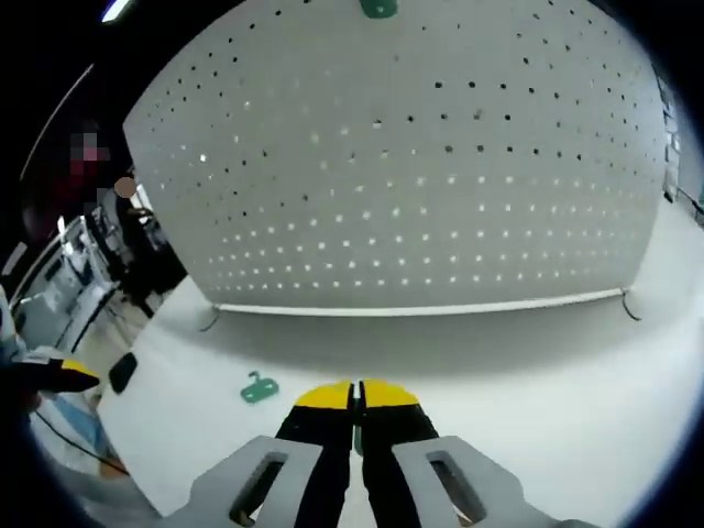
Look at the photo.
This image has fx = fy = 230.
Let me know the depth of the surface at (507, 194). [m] Its depth is about 0.157 meters.
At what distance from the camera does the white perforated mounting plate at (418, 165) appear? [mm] Roughly 163 millimeters.
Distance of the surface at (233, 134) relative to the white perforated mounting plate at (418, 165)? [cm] Approximately 16.9 centimeters.
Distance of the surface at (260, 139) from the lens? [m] The surface at (260, 139) sits about 0.169 meters away.
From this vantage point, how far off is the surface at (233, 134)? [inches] Its depth is about 6.6 inches.
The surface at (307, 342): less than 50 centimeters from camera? Yes
